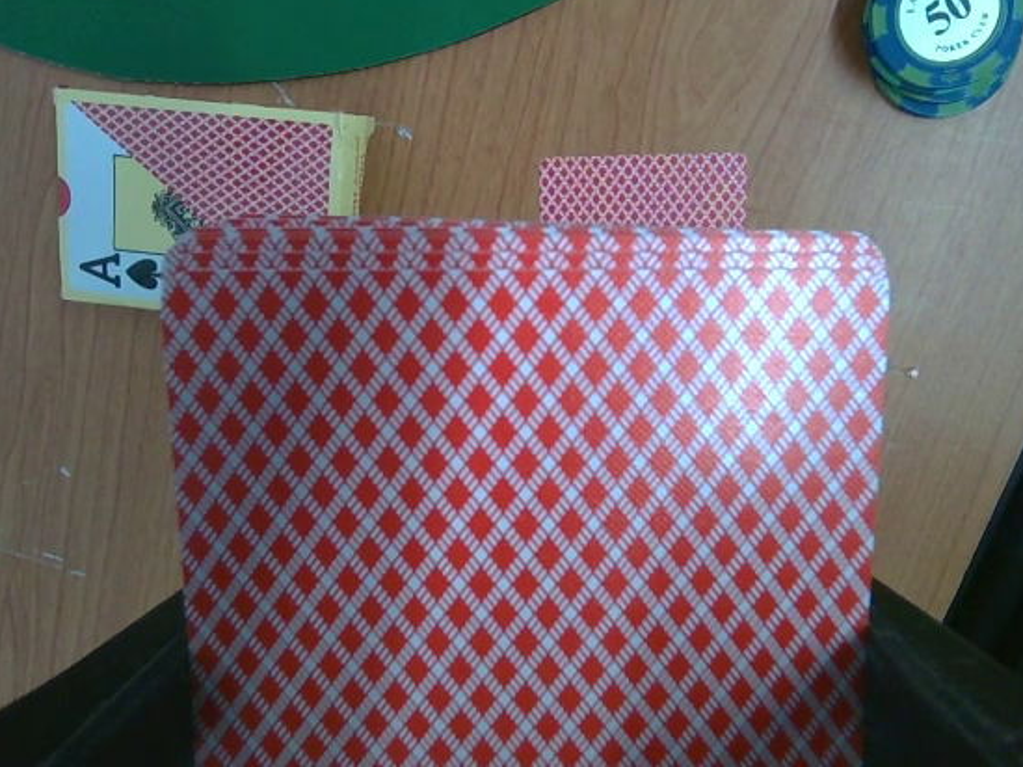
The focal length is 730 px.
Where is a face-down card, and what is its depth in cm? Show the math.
Pixel: (644, 190)
Opposite edges: (540, 190), (746, 190)
Size in the image = 746 − 540 = 206 px
Real size ≈ 6.3 cm
Distance = focal length × real size / size in the image = 730 × 6.3 / 206 = 22.3 cm
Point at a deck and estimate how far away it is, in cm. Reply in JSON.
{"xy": [523, 507], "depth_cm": 6.3}
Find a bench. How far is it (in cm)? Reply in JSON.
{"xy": [774, 79], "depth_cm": 21.3}
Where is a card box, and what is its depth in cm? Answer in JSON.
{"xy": [198, 190], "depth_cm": 21.6}
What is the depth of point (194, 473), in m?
0.062
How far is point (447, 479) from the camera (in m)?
0.062
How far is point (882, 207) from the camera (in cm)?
21.7
